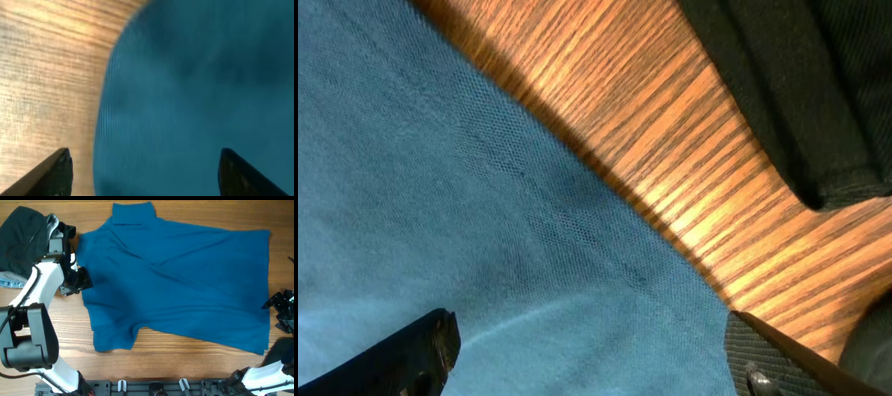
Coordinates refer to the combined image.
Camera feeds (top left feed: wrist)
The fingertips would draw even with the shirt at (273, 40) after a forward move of 0.05 m.
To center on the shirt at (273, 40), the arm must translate right.
